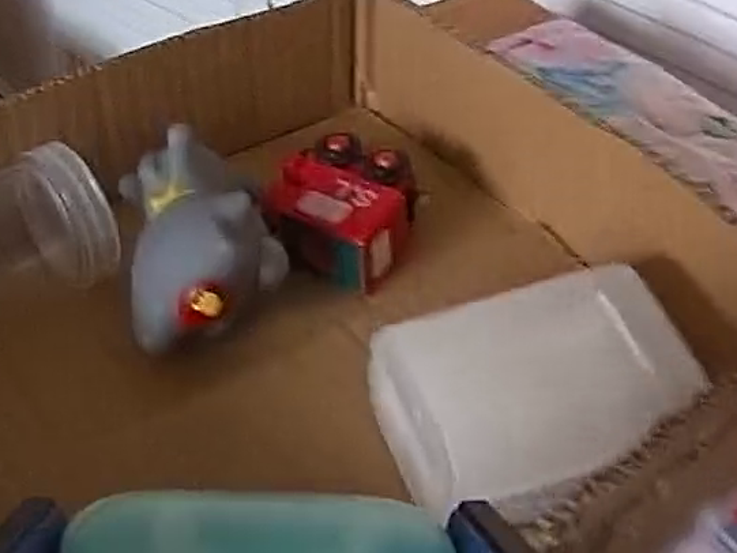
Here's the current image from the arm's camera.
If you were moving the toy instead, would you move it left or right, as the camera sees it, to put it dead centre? right
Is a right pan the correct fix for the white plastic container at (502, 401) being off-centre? yes
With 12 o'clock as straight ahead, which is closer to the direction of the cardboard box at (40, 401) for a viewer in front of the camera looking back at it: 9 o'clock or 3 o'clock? 3 o'clock
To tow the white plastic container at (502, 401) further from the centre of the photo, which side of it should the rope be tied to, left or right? right
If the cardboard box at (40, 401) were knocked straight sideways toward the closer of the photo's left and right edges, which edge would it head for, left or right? left
